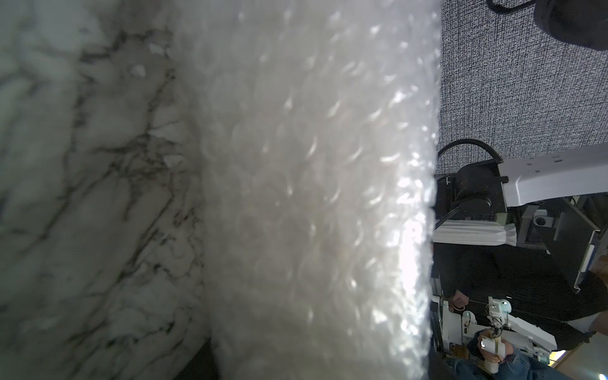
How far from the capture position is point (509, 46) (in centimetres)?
45.7

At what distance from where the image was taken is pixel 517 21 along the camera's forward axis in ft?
1.413

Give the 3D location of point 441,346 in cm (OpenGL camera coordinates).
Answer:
(4.9, -5.4, -7.9)

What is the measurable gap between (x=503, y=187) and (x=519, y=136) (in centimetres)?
38.8

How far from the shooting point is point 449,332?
0.075 metres

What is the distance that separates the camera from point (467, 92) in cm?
53.3

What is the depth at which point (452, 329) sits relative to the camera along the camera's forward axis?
486mm

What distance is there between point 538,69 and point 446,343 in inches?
26.50

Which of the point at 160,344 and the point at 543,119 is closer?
the point at 160,344

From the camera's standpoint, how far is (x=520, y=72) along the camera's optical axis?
47.9 centimetres

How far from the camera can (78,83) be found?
0.049 meters

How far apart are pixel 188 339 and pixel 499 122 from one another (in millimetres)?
756

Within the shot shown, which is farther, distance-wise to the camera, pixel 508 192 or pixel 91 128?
pixel 508 192

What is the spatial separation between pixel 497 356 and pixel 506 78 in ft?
1.832

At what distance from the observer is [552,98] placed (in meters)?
0.493

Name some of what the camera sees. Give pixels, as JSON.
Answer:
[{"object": "wrap", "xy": [313, 197]}, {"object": "person", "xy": [526, 289]}]

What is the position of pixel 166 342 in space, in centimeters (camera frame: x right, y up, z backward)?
(-4.7, -4.7, -7.0)

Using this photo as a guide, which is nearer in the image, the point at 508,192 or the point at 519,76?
the point at 508,192
